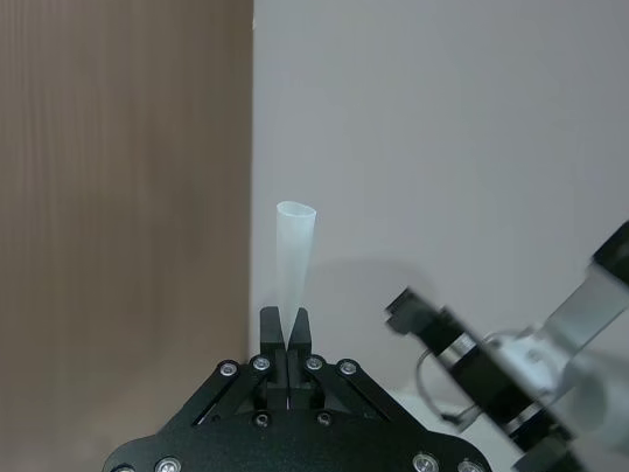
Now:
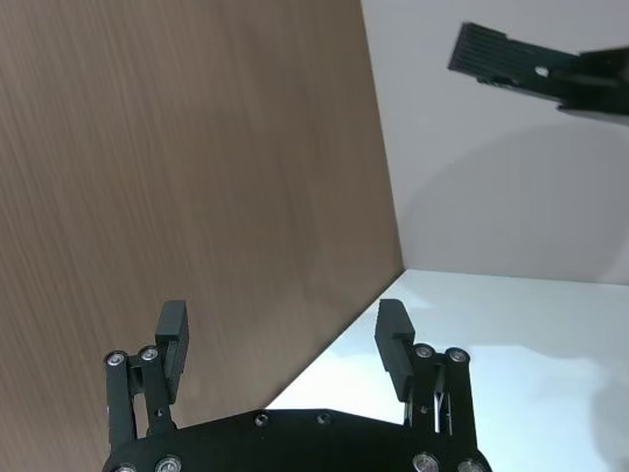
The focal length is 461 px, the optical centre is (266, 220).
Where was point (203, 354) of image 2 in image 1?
[46, 430]
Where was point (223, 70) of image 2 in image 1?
[122, 165]
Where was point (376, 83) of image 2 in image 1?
[252, 192]
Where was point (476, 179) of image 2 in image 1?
[320, 290]
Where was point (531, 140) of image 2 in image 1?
[365, 267]
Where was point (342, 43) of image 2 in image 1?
[230, 155]
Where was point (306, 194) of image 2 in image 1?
[174, 282]
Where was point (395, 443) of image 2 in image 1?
on the gripper
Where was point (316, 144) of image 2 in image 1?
[192, 238]
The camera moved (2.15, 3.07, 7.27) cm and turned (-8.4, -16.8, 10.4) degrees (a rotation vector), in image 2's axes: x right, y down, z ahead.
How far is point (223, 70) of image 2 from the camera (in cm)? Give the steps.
In image 1: (122, 165)
Lens distortion: small
Corrected for the turn = (122, 165) rotated by (8.4, 16.8, -10.4) degrees = (246, 114)
Disparity in y = 114 - 70 = 44 px
Pixels from centre = 114 - 220 = -106 px
Depth = (focal length × move down - pixels from centre × move ahead) / disparity = (461 × 3.07 - (-106) × 7.27) / 44 = (1415.27 - (-770.62)) / 44 = 2185.89 / 44 = 49.7 cm
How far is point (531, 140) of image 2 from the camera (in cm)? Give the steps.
In image 1: (365, 267)
Lens distortion: small
Corrected for the turn = (365, 267) rotated by (8.4, 16.8, -10.4) degrees = (521, 167)
Disparity in y = 167 - 140 = 27 px
Pixels from centre = 167 - 220 = -53 px
Depth = (focal length × move down - pixels from centre × move ahead) / disparity = (461 × 3.07 - (-53) × 7.27) / 27 = (1415.27 - (-385.31)) / 27 = 1800.58 / 27 = 66.7 cm
